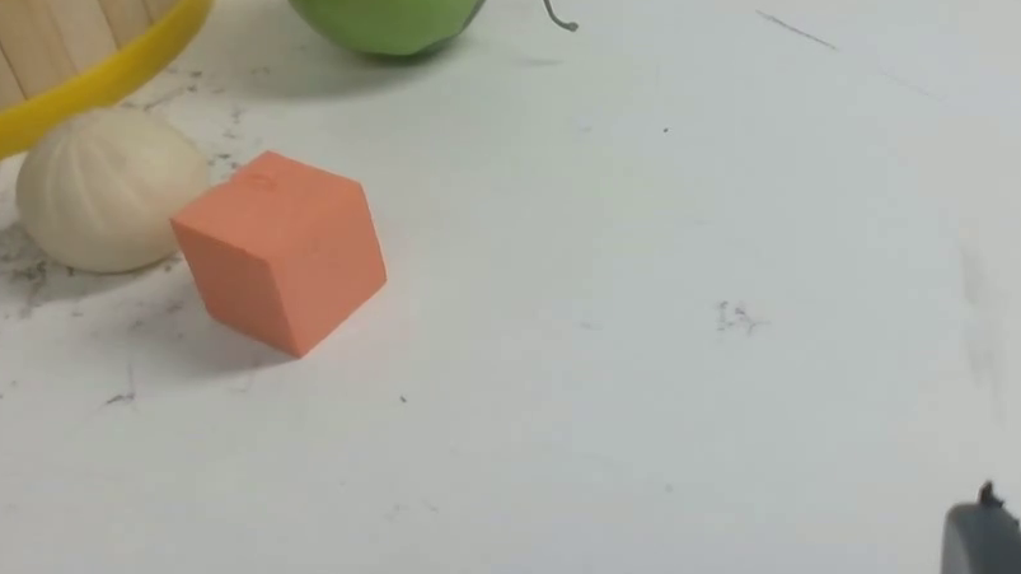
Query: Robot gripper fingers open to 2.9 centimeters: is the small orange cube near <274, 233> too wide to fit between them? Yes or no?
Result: yes
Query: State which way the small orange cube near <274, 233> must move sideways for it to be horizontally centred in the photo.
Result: right
